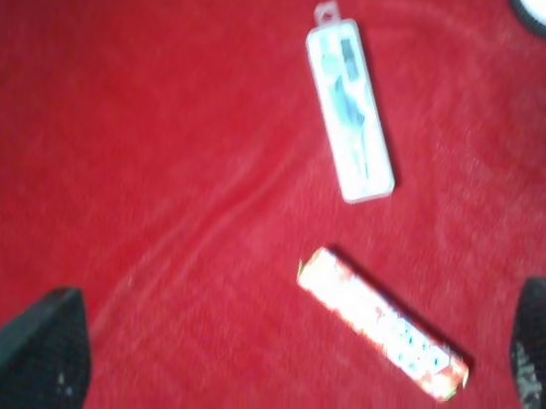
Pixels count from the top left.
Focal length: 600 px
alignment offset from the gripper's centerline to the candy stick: 6.6 centimetres right; 18.1 centimetres down
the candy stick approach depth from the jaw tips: 23.7 centimetres
